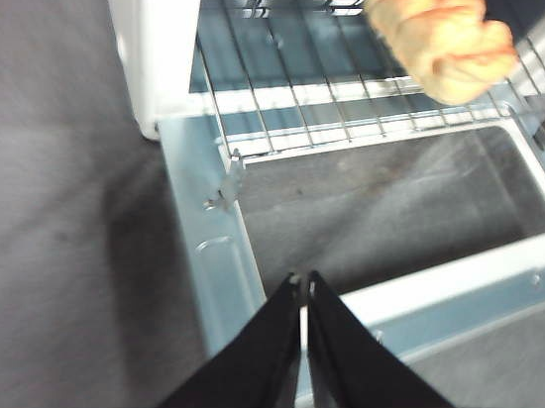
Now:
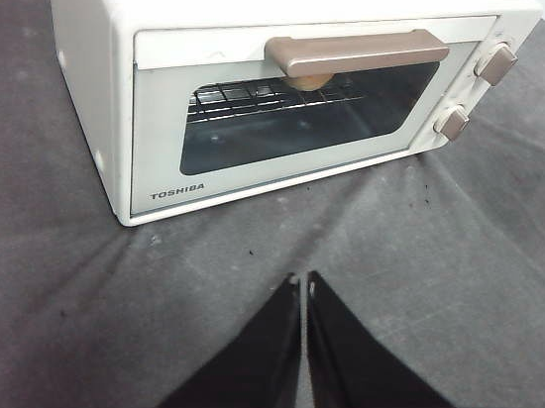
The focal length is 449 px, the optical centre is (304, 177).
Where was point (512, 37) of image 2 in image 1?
out of view
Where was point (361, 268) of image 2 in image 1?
[428, 232]
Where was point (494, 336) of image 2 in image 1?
out of view
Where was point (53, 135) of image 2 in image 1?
[75, 9]
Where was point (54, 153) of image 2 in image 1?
[75, 33]
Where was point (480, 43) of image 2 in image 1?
out of view
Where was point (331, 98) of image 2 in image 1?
hidden
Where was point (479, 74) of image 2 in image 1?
out of view
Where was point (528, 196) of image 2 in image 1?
out of view
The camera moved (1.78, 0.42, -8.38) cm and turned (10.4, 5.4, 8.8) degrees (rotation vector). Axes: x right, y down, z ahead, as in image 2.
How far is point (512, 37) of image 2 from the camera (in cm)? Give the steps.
In image 1: out of view, so can't triangulate
Estimated depth ≈ 40.3 cm
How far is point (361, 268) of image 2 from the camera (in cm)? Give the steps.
In image 1: (428, 232)
Lens distortion: small
With the camera's turn undone = (428, 232) rotated by (-10.4, -5.4, -8.8) degrees = (400, 298)
Disparity in x = 400 - 361 = 39 px
Pixels from centre = 400 - 304 = 96 px
Depth = (focal length · move right - pixels from centre · move ahead) / disparity = (449 · 1.78 - 96 · (-8.38)) / 39 = (799.22 - (-804.48)) / 39 = 1603.7 / 39 = 41.1 cm
